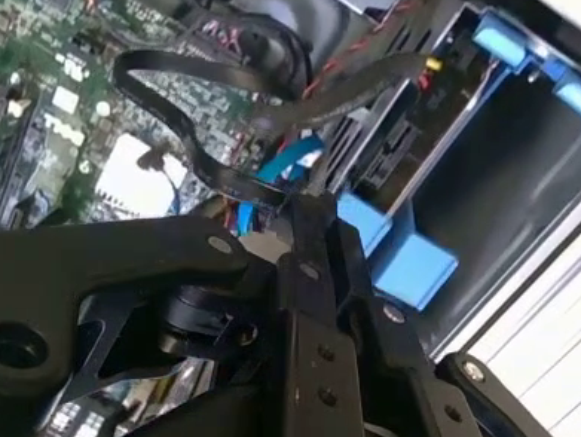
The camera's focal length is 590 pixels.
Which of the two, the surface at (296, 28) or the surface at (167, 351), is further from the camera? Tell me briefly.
The surface at (296, 28) is the more distant one.
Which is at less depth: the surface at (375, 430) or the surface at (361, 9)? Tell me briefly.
The closer one is the surface at (375, 430).
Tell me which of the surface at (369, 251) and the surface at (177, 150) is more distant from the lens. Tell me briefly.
The surface at (177, 150), I'd say.
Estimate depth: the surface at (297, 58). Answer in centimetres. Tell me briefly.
Maybe 33.1 centimeters.
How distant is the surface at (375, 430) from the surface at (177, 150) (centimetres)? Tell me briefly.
roughly 28.7 centimeters
